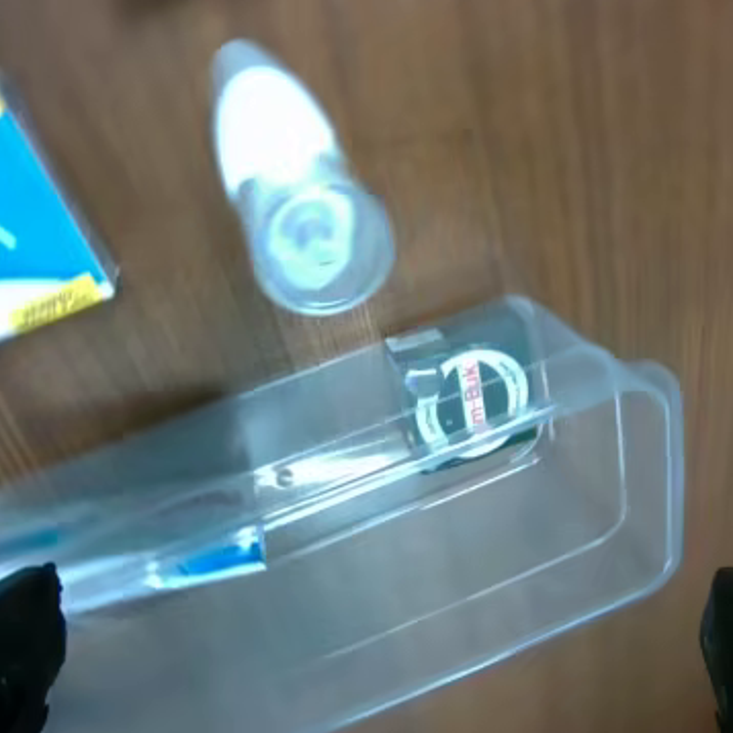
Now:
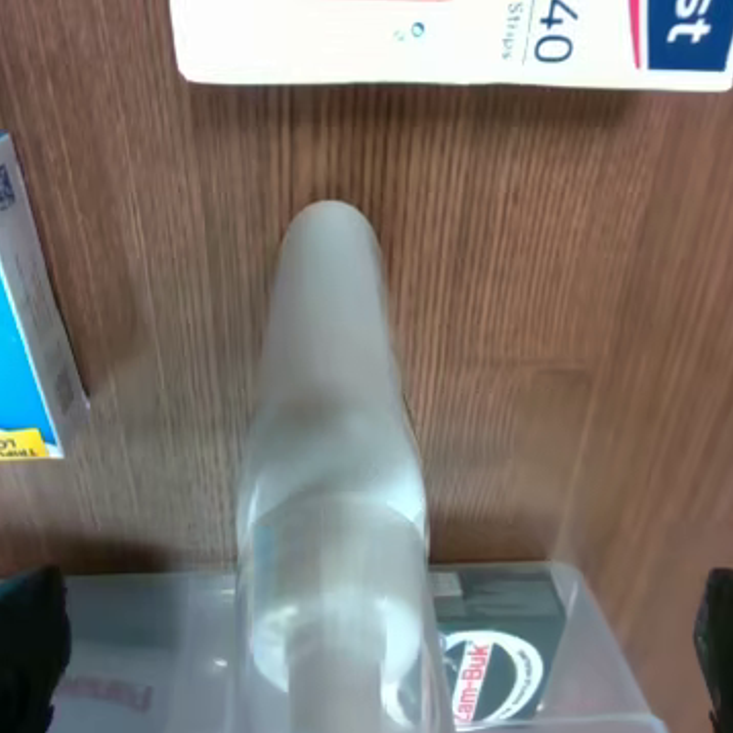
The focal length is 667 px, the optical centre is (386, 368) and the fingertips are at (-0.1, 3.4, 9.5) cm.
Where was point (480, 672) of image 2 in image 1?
[477, 391]
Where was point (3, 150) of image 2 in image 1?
[2, 75]
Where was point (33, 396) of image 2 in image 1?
[79, 244]
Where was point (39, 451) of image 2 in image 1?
[95, 294]
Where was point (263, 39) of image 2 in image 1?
out of view
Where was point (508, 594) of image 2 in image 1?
[478, 325]
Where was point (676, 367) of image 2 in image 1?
[528, 103]
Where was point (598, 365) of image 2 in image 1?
[470, 121]
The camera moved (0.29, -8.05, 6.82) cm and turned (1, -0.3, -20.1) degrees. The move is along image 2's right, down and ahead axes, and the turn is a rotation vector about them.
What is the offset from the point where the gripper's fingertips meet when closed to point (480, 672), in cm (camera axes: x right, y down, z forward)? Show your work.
Match in image 1: (477, 391)
Lens distortion: small
Without the rotation = (477, 391) rotated by (-1, 0.3, 20.1) degrees = (465, 433)
Shift in y = 433 - 672 = -239 px
Pixels from centre = 433 - 368 = 65 px
Depth = (focal length * move down - pixels from centre * move ahead) / shift = (667 * (-8.05) - 65 * 6.82) / (-239) = (-5369.35 - 443.3) / (-239) = -5812.65 / (-239) = 24.3 cm
Right of the camera = (x - centre x) * depth / focal length = (480 - 386) * 24.3 / 667 = 3.4 cm
Down from the camera = (y - centre y) * depth / focal length = (672 - 368) * 24.3 / 667 = 11.1 cm
Offset = (right, down, depth) - fingertips = (3.4, 11.1, 24.3) - (-0.1, 3.4, 9.5) = (3.5, 7.7, 14.8) cm
Would closing now pinch that exact spot? no
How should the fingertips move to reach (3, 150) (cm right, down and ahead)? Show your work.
Match in image 1: (2, 75)
Lens distortion: small
Without the rotation = (2, 75) rotated by (-1, 0.3, 20.1) degrees = (130, -22)
Shift in y = -22 - 150 = -172 px
Pixels from centre = -22 - 368 = -390 px
Depth = (focal length * move down - pixels from centre * move ahead) / shift = (667 * (-8.05) - (-390) * 6.82) / (-172) = (-5369.35 - (-2659.8)) / (-172) = -2709.55 / (-172) = 15.8 cm
Right of the camera = (x - centre x) * depth / focal length = (3 - 386) * 15.8 / 667 = -9.1 cm
Down from the camera = (y - centre y) * depth / focal length = (150 - 368) * 15.8 / 667 = -5.2 cm
Offset = (right, down, depth) - fingertips = (-9.1, -5.2, 15.8) - (-0.1, 3.4, 9.5) = (-9.0, -8.6, 6.3) cm
Would closing now pinch that exact spot? no
